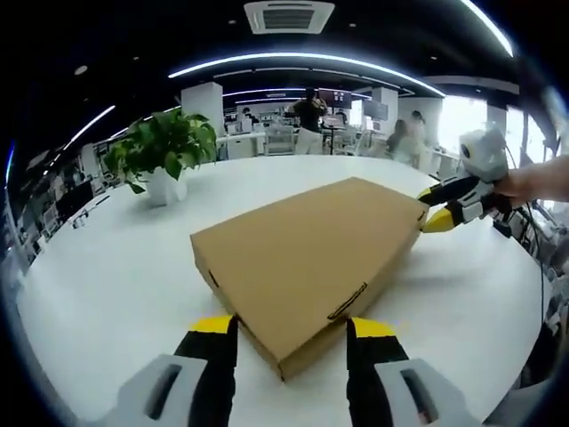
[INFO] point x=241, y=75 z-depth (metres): 3.8
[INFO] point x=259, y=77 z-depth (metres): 4.1
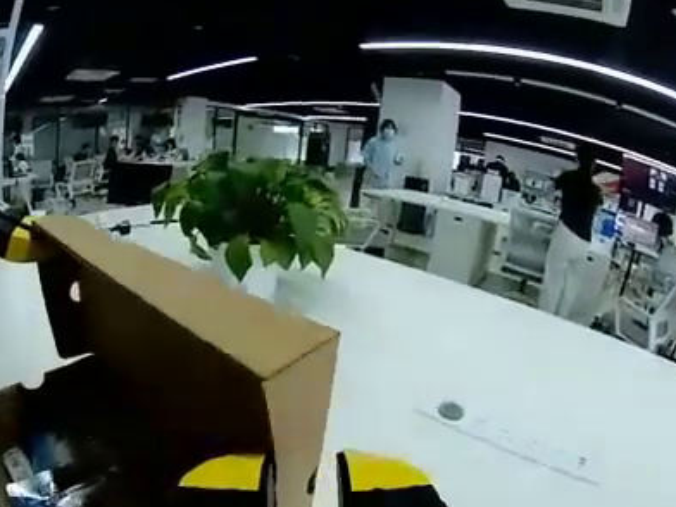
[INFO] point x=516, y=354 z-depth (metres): 0.6
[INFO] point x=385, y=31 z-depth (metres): 3.8
